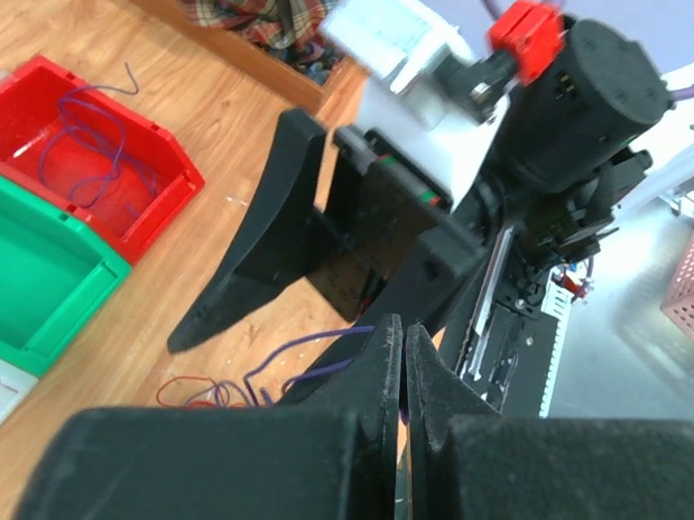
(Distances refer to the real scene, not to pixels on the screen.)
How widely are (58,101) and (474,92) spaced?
510 mm

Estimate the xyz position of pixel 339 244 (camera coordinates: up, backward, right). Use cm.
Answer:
(0.7, -23.0, -0.3)

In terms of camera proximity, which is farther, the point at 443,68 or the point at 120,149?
the point at 120,149

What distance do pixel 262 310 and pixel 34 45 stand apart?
0.395 meters

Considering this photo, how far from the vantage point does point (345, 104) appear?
0.681 m

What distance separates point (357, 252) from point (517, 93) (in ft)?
0.336

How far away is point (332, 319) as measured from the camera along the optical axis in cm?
56.1

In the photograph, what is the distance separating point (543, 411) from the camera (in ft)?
1.917

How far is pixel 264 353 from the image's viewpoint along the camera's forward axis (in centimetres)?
52.8

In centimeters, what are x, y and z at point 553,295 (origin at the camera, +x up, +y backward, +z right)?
(-5.0, -65.6, 29.3)

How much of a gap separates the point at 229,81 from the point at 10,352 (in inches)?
15.56

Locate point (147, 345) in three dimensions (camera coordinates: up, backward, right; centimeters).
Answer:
(-8.5, -50.1, -19.5)

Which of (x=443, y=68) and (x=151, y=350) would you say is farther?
(x=151, y=350)

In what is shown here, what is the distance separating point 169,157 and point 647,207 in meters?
0.747

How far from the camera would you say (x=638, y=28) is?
2.155 feet

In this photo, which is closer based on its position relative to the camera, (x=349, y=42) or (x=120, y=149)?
(x=349, y=42)

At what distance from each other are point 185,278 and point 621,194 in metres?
0.428

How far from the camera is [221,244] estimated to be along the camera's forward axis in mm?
560

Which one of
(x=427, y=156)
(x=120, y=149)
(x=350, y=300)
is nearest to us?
(x=427, y=156)

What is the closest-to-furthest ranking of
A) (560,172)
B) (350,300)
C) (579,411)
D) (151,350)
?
(560,172)
(350,300)
(151,350)
(579,411)

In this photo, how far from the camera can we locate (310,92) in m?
0.627

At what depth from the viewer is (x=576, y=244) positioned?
535 mm

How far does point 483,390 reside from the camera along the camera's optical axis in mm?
576
